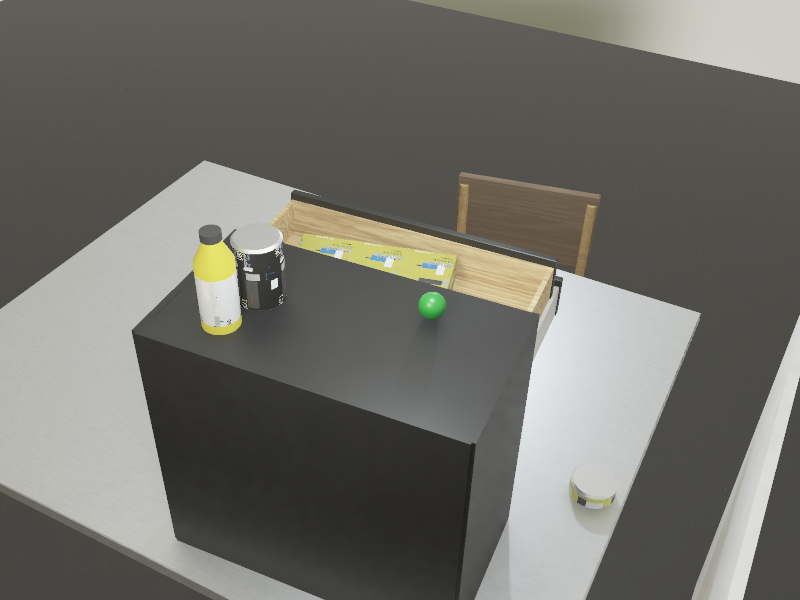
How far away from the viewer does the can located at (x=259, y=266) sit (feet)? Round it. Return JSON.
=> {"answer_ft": 4}
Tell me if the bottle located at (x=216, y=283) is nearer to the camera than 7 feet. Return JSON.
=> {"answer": true}
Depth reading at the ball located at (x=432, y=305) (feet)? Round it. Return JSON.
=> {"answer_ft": 4}
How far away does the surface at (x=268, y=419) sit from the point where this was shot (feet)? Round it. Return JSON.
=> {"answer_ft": 4}
